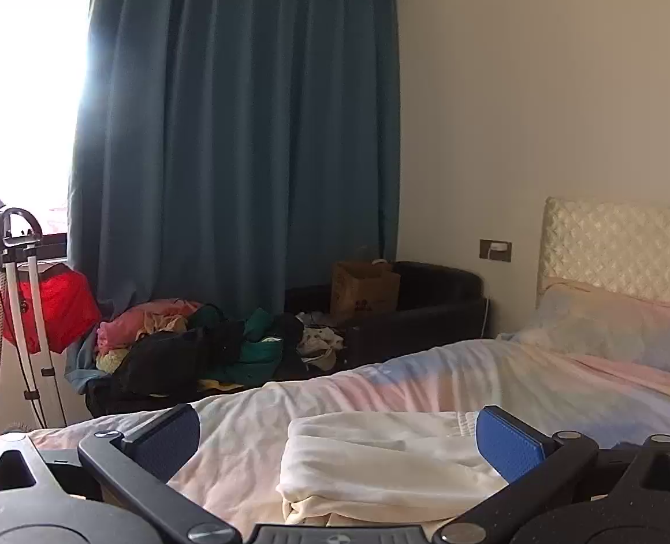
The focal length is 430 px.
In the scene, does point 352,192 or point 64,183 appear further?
point 352,192

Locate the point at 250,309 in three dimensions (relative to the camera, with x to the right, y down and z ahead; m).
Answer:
(-0.373, 0.165, 1.881)

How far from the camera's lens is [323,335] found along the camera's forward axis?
1715 millimetres

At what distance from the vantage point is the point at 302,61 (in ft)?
6.249

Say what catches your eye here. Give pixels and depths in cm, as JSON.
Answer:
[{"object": "paper bag", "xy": [365, 290], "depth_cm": 185.3}, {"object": "garment steamer stand", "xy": [18, 307], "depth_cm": 99.3}, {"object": "pillow", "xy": [624, 330], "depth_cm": 98.9}, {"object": "pastel bedspread", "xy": [451, 376], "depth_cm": 94.9}, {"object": "cream white garment", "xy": [376, 463], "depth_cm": 62.3}]

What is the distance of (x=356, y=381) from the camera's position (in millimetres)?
936

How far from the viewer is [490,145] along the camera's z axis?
1697 millimetres

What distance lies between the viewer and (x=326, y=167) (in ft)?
6.620

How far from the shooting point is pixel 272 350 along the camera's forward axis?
54.60 inches

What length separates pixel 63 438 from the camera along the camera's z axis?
0.625 m

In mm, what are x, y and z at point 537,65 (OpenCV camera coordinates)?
(800, -844, 1446)

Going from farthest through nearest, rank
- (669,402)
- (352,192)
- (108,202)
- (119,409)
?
(352,192) > (108,202) > (119,409) > (669,402)

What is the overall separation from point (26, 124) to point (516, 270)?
218.7 cm

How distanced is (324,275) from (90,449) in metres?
1.986

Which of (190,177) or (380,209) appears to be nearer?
(190,177)

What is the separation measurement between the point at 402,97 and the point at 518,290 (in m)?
1.187

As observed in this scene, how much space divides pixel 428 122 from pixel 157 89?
1.264 metres

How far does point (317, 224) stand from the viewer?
2.027 meters
